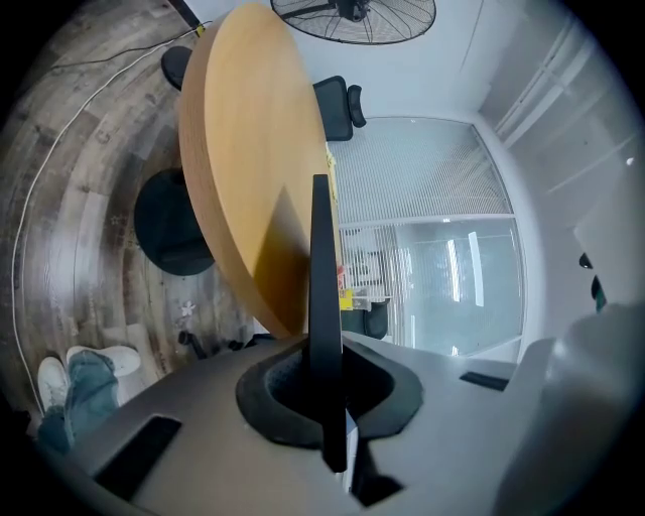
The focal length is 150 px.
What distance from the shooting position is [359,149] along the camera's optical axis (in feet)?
3.607

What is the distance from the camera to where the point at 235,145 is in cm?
7.5

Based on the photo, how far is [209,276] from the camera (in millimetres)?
877

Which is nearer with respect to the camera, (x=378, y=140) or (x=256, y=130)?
(x=256, y=130)

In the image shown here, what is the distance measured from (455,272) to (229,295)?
1674 mm

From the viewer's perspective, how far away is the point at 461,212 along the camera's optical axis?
90.7 centimetres

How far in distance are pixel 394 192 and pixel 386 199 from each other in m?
0.084

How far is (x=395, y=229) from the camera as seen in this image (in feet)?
3.314

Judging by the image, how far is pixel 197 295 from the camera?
765 millimetres

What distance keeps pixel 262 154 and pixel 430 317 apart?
125.0 cm

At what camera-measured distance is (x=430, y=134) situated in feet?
3.297

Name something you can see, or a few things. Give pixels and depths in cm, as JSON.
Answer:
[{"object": "table", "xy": [247, 152], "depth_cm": 8.8}]

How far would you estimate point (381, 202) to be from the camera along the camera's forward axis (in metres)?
1.023

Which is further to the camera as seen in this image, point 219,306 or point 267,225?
point 219,306

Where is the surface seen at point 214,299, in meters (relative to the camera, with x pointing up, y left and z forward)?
(-0.290, 0.741, 0.888)

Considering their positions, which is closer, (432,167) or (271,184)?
(271,184)

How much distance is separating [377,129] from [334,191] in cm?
95.5

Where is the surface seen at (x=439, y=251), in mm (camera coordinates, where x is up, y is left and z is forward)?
(42, -840, 939)
